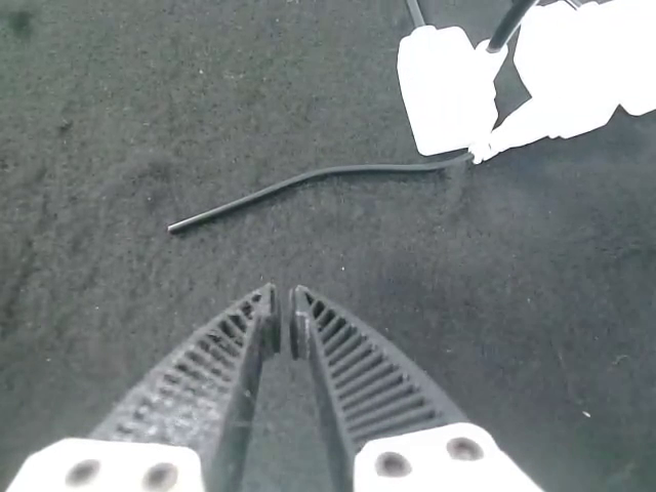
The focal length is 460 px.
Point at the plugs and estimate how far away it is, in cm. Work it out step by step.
Pixel: (446, 86)
Edge pixels: (437, 154), (456, 26)
Size in the image = √((456 - 437)² + (154 - 26)²) = 129 px
True size ≈ 5.1 cm
Depth = focal length · true size / size in the image = 460 · 5.1 / 129 = 18.2 cm
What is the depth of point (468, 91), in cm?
17.8
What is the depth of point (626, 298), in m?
0.168
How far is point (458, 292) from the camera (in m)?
0.172
